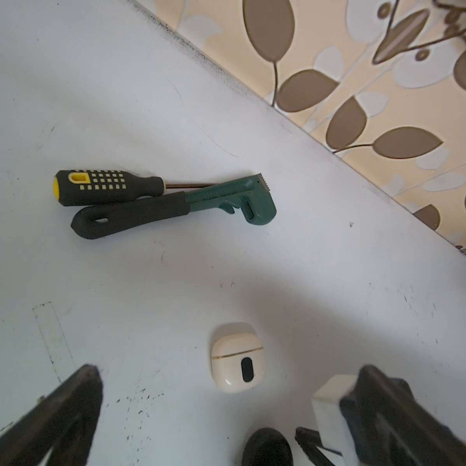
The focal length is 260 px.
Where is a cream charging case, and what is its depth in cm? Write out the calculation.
Position in the image: (239, 364)
Opposite edges: (211, 367), (264, 358)
Apparent size = sqrt((264 - 211)^2 + (367 - 358)^2) = 54 px
Physical size ≈ 5.1 cm
Depth = focal length * physical size / apparent size = 260 * 5.1 / 54 = 24.6 cm
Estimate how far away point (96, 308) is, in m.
0.21
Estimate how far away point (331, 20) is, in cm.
36.7
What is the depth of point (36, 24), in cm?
27.2
